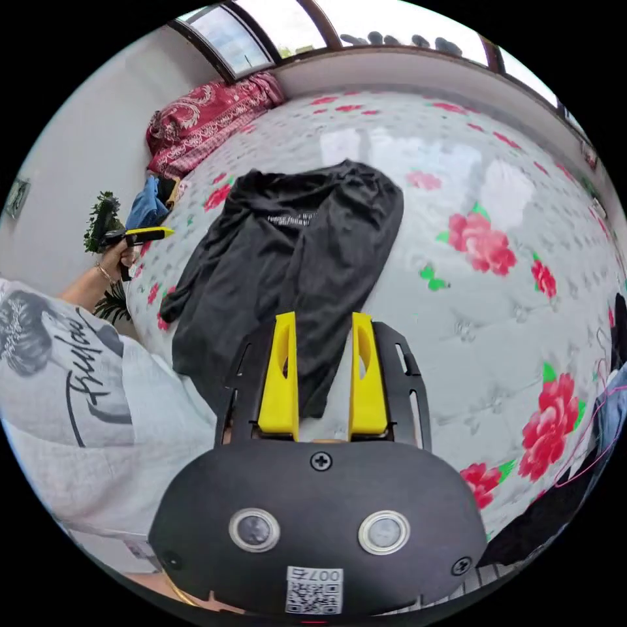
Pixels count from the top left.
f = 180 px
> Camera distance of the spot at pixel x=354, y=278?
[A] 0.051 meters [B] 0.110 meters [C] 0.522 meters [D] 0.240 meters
D
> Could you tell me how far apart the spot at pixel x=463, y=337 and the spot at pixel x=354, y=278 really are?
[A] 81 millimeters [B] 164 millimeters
B
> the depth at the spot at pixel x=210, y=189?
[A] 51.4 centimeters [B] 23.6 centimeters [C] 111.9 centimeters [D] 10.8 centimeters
A
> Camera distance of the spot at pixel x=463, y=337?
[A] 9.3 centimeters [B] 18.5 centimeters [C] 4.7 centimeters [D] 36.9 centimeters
B
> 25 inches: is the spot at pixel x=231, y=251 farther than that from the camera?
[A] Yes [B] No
B
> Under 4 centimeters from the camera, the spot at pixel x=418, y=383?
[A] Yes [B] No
B
